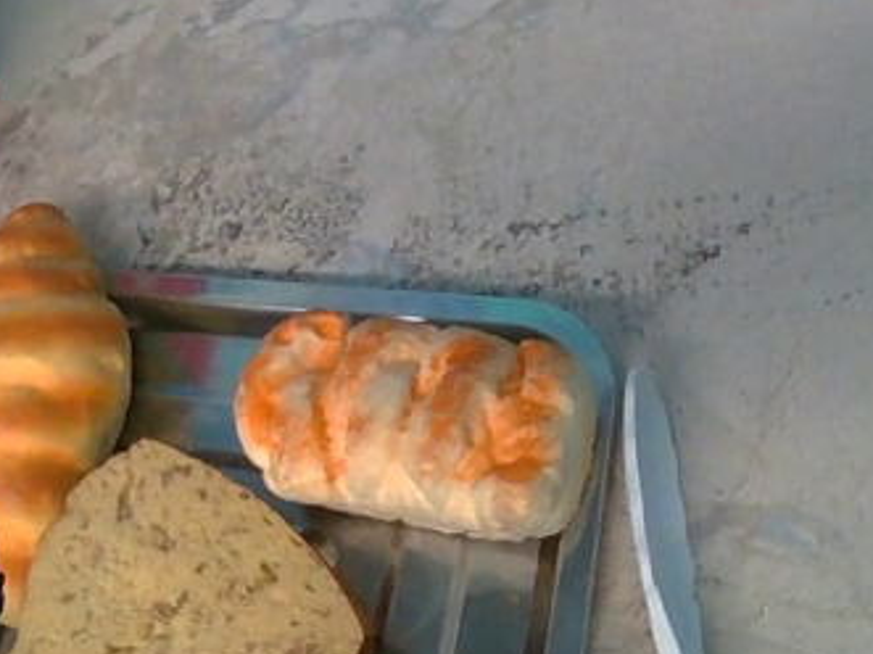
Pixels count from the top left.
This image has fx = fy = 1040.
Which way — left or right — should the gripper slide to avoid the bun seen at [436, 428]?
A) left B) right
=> B
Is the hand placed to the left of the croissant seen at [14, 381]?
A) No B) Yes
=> A
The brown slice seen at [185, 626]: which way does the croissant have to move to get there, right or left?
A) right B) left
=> A
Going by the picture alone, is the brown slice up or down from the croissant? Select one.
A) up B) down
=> B
